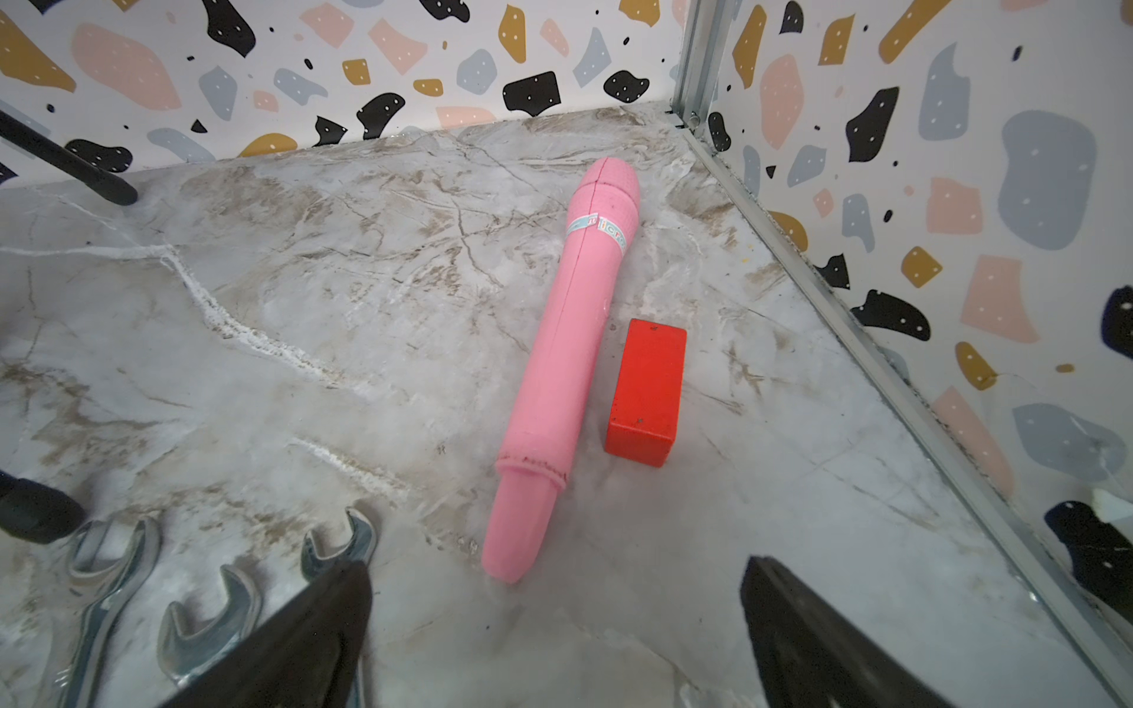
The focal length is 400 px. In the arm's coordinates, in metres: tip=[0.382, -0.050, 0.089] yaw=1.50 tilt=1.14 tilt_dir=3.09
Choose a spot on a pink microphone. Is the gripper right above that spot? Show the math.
Pink microphone: pixel (540, 438)
Going straight down, the gripper lands at: (566, 622)
Gap right in the image ≈ -0.010 m
Gap up in the image ≈ 0.056 m
Image right, in the arm's axes = (cos(yaw), sin(yaw)) = (cos(1.50), sin(1.50)) = (0.071, 0.997)
Image up, in the arm's axes = (-sin(yaw), cos(yaw)) = (-0.997, 0.071)
Move = gap right · image right + gap up · image up = -0.010 · (0.071, 0.997) + 0.056 · (-0.997, 0.071) = (-0.057, -0.006) m
Goal = tip + move = (0.382, -0.050) + (-0.057, -0.006) = (0.325, -0.056) m
Distance to move = √((-0.057)² + (-0.006)²) = 0.057 m
Lined up (within 0.02 m)? 0.057 ≥ 0.02, so no
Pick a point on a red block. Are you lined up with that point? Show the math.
Red block: pixel (647, 396)
Going straight down, the gripper lands at: (566, 622)
Gap right in the image ≈ 0.037 m
Gap up in the image ≈ 0.076 m
Image right, in the arm's axes = (cos(yaw), sin(yaw)) = (cos(1.50), sin(1.50)) = (0.071, 0.997)
Image up, in the arm's axes = (-sin(yaw), cos(yaw)) = (-0.997, 0.071)
Move = gap right · image right + gap up · image up = 0.037 · (0.071, 0.997) + 0.076 · (-0.997, 0.071) = (-0.073, 0.042) m
Goal = tip + move = (0.382, -0.050) + (-0.073, 0.042) = (0.309, -0.008) m
Distance to move = √((-0.073)² + 0.042²) = 0.084 m
Lined up (within 0.02 m)? 0.084 ≥ 0.02, so no
